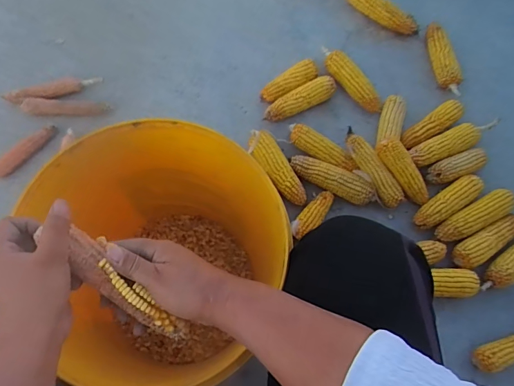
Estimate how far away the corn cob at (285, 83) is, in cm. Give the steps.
Opposite edges: (260, 96), (316, 64)
Physical span ~ 14.4 cm
Span in the image = sqrt((316 - 260)**2 + (96 - 64)**2) = 64 px
Focal length ~ 400 px
Depth = focal length * physical span / span in the image = 400 * 14.4 / 64 = 90.0 cm
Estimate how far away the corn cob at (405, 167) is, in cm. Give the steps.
Opposite edges: (382, 140), (426, 202)
Physical span ~ 15.2 cm
Span in the image = sqrt((426 - 382)**2 + (202 - 140)**2) = 76 px
Depth = focal length * physical span / span in the image = 400 * 15.2 / 76 = 80.0 cm
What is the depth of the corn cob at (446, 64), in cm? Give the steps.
Opposite edges: (431, 22), (458, 96)
Physical span ~ 18.6 cm
Span in the image = sqrt((458 - 431)**2 + (96 - 22)**2) = 79 px
Depth = focal length * physical span / span in the image = 400 * 18.6 / 79 = 94.2 cm
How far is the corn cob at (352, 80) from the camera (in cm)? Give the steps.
Opposite edges: (323, 47), (380, 110)
Physical span ~ 19.4 cm
Span in the image = sqrt((380 - 323)**2 + (110 - 47)**2) = 85 px
Depth = focal length * physical span / span in the image = 400 * 19.4 / 85 = 91.3 cm
